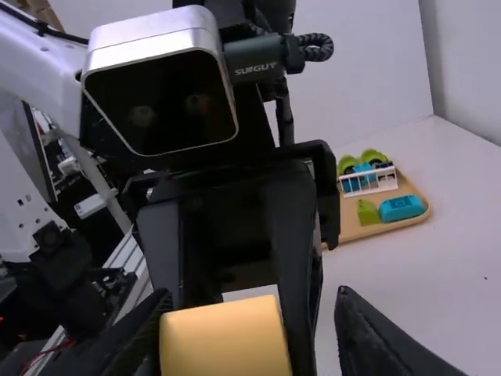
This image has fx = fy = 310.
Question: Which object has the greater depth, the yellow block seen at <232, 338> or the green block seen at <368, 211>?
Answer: the green block

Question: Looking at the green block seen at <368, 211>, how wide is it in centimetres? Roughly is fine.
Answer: around 3 cm

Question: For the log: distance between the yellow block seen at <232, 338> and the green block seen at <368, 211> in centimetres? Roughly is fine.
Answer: around 45 cm

